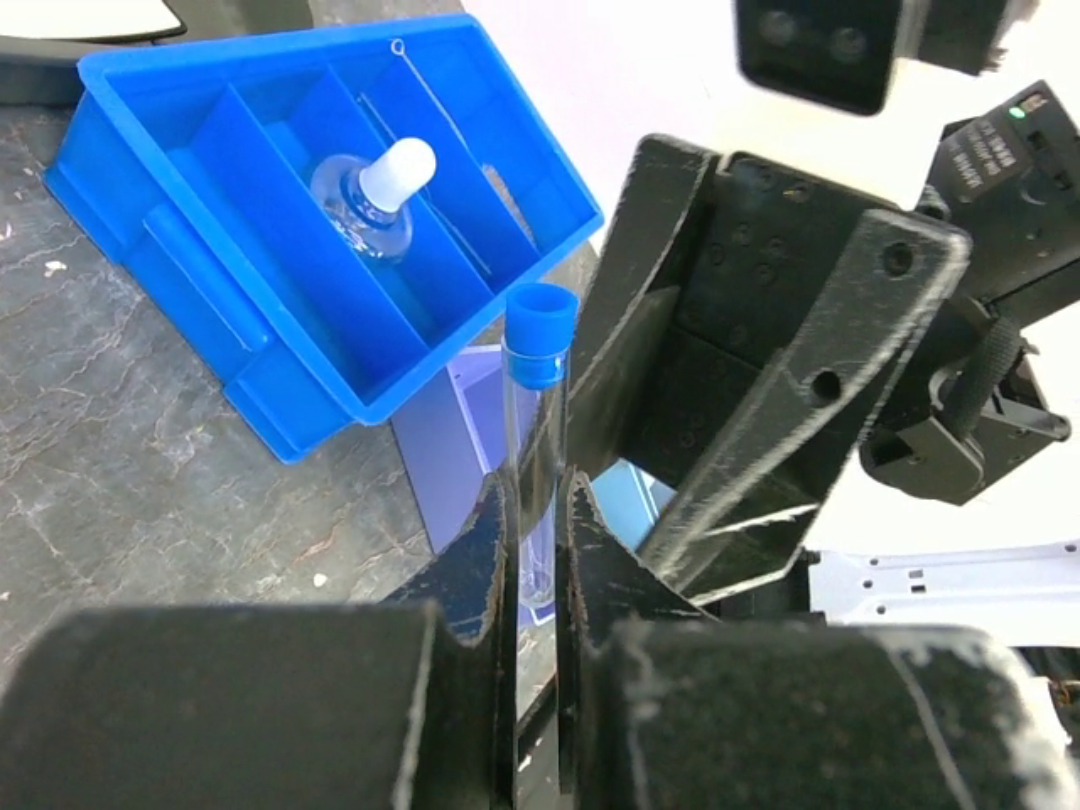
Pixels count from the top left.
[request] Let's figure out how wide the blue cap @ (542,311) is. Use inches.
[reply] Roughly 0.5 inches.
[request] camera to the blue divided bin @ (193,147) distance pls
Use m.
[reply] It's roughly 0.383 meters from the lens.
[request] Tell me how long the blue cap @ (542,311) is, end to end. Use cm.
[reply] 1.9 centimeters or so.
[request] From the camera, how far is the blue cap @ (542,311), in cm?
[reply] I'd estimate 11.5 centimeters.
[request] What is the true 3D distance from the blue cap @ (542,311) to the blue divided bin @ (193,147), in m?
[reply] Close to 0.365 meters.
